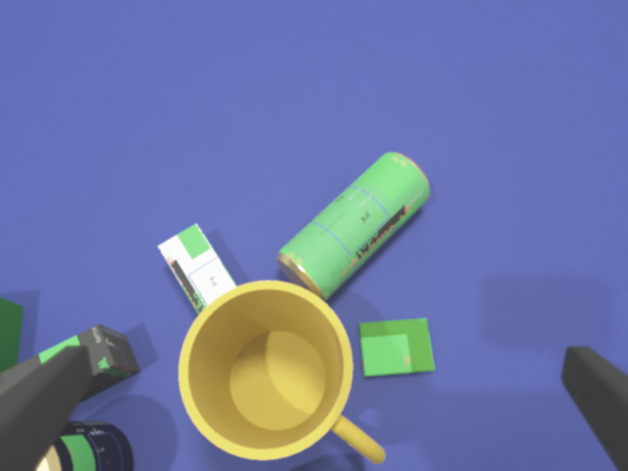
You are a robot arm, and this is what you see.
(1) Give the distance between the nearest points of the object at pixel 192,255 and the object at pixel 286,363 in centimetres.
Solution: 1.1
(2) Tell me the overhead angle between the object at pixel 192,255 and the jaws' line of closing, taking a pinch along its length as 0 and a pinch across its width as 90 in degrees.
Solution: 56
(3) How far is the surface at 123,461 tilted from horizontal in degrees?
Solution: 90
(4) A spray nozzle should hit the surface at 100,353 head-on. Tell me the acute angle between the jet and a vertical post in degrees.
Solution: 0
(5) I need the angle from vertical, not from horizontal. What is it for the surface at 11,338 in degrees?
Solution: 0
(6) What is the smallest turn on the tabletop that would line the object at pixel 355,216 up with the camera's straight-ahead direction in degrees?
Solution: 43
